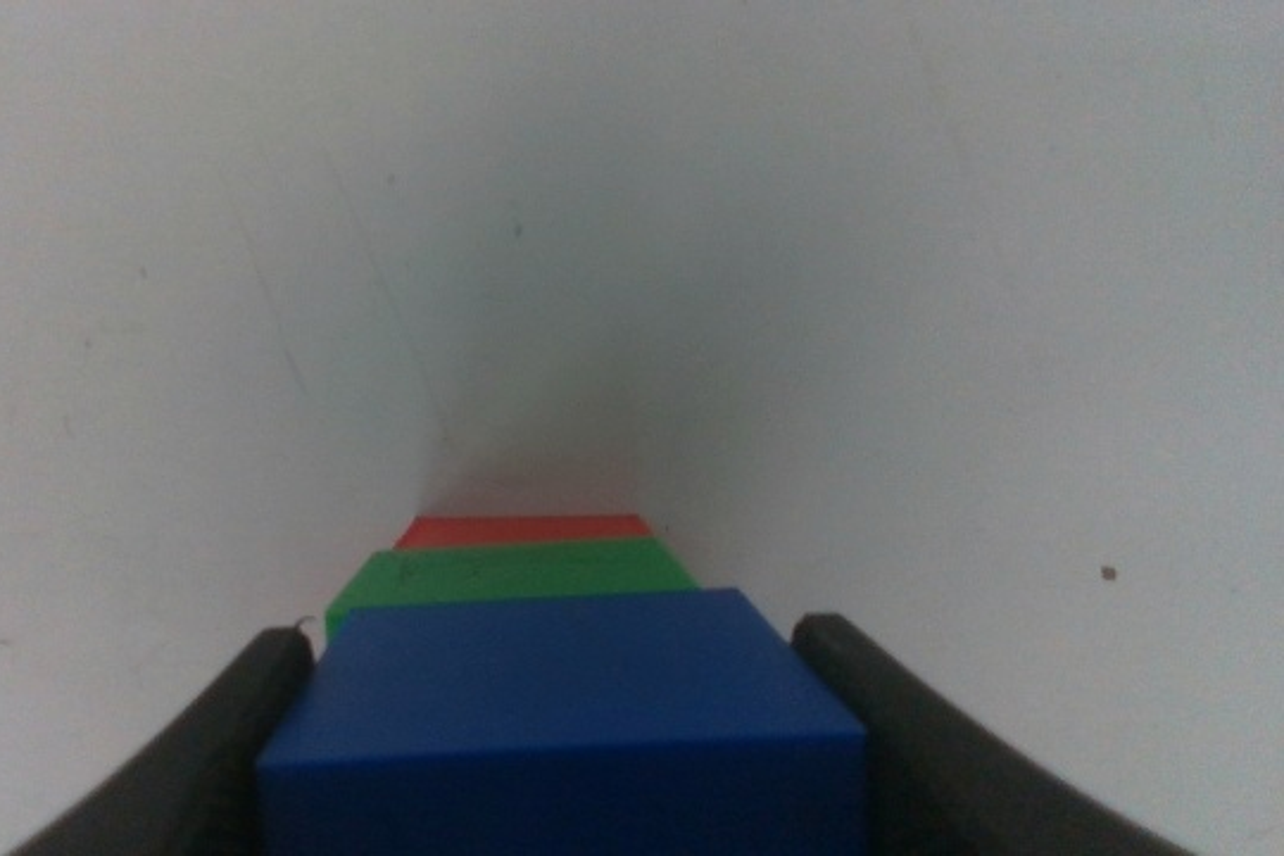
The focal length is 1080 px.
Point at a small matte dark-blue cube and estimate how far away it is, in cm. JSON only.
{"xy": [614, 724], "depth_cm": 10.1}
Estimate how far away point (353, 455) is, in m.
0.233
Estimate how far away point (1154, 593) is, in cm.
23.8
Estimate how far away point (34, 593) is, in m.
0.235
